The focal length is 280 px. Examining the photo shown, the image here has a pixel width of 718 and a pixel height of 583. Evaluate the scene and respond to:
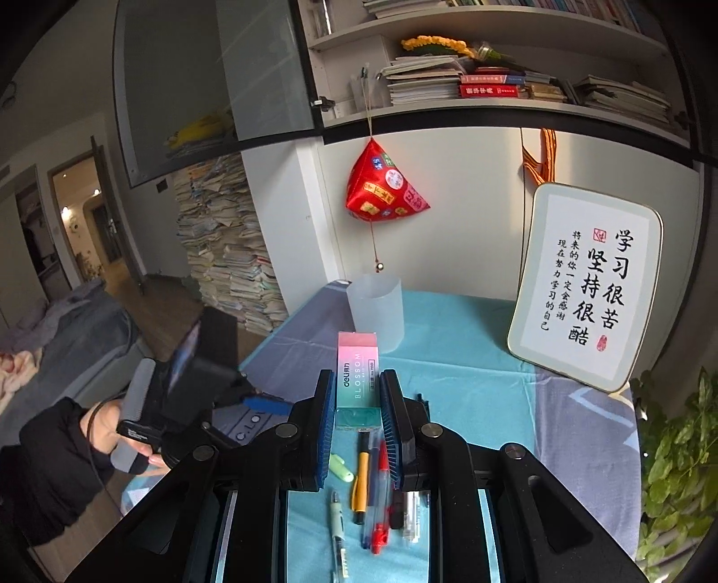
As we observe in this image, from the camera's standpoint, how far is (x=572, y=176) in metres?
0.405

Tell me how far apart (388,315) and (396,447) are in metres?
0.297

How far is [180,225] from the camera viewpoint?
130.2cm

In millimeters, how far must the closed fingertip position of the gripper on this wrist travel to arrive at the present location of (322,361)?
281

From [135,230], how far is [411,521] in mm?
3866

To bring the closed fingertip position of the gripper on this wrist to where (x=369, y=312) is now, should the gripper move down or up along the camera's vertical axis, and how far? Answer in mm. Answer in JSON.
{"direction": "up", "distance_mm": 29}

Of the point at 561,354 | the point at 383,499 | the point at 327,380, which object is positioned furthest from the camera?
the point at 561,354

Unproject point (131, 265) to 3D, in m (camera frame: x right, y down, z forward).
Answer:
(-2.960, -0.536, 2.722)

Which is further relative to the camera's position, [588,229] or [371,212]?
[371,212]

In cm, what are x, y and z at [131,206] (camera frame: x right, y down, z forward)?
(-268.2, -119.4, 231.1)

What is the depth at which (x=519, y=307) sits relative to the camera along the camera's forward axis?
324 millimetres

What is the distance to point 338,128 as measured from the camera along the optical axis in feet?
2.052

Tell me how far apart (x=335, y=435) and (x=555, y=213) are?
38.6cm

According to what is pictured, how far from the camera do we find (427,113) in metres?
0.506

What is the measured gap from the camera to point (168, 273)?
8.471 feet

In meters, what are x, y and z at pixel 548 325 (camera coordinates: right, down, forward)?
(0.248, 0.025, 0.296)

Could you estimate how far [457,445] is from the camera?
71mm

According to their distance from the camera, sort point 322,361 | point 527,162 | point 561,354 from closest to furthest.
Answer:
point 561,354 → point 322,361 → point 527,162

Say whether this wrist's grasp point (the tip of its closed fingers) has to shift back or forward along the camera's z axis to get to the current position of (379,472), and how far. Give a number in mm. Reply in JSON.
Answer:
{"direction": "forward", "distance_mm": 111}

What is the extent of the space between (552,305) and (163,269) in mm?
3427

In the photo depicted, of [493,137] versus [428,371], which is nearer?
[428,371]

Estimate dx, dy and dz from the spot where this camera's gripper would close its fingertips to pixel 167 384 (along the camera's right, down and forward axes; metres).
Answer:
(-0.130, 0.016, 0.021)

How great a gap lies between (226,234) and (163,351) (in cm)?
92.5

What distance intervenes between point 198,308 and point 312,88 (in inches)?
68.29

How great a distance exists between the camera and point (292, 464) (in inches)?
2.66

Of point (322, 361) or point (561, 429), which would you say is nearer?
point (561, 429)

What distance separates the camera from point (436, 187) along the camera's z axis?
0.584 metres
